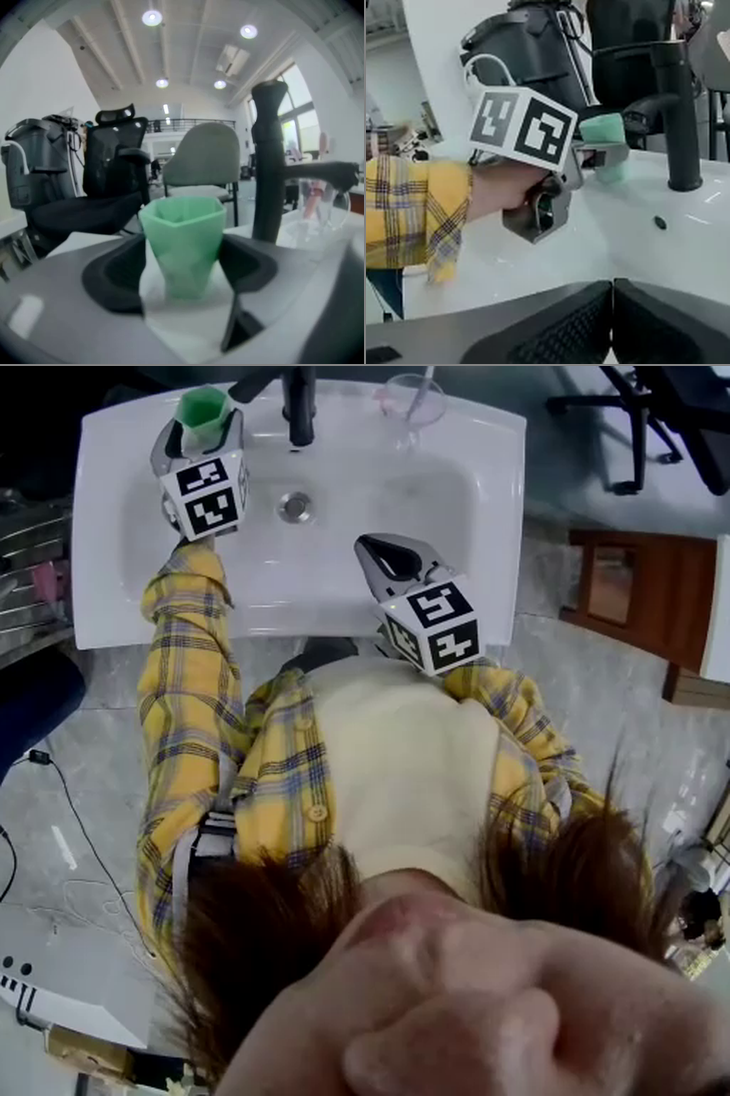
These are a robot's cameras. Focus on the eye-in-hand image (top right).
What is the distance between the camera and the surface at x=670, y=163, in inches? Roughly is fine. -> roughly 10 in
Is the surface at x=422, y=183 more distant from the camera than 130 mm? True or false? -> true
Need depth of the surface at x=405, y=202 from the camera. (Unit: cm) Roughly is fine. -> roughly 22 cm
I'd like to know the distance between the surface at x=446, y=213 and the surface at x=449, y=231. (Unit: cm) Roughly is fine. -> roughly 2 cm
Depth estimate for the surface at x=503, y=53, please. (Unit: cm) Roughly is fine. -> roughly 115 cm
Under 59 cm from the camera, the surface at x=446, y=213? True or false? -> true
